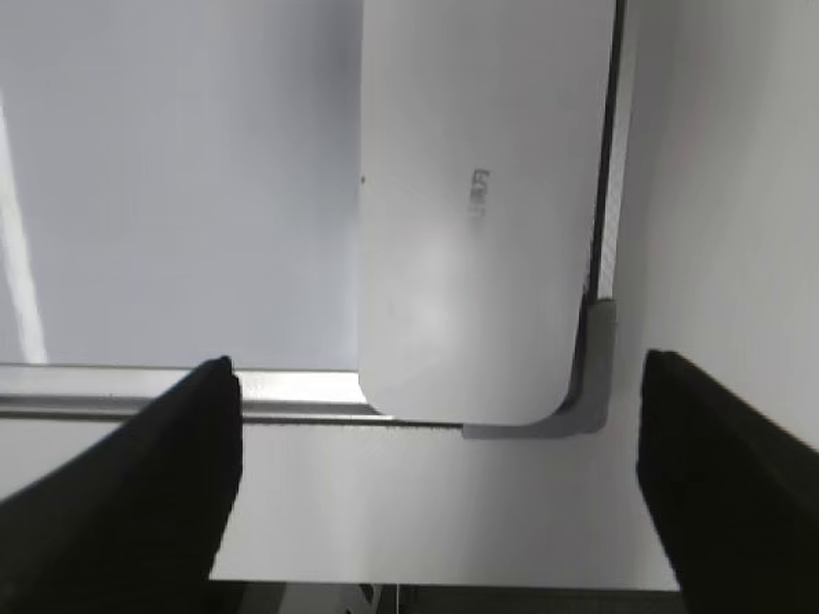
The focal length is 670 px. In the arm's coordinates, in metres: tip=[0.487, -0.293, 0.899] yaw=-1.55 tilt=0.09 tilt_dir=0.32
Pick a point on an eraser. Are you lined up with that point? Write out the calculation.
Eraser: at (476, 181)
Where the gripper would land: (439, 265)
Error right in the picture ≈ 0.009 m
Error up in the picture ≈ 0.023 m
Picture right, in the arm's axes = (cos(yaw), sin(yaw)) = (cos(-1.55), sin(-1.55)) = (0.021, -1.000)
Picture up, in the arm's axes = (-sin(yaw), cos(yaw)) = (1.000, 0.021)
Move = error right × picture right + error up × picture up = 0.009 × (0.021, -1.000) + 0.023 × (1.000, 0.021) = (0.023, -0.009) m
New position = tip + move = (0.487, -0.293) + (0.023, -0.009) = (0.510, -0.302) m
Length of the move = √(0.023² + (-0.009)²) = 0.025 m
Lined up (within 0.02 m)? 0.025 ≥ 0.02, so no
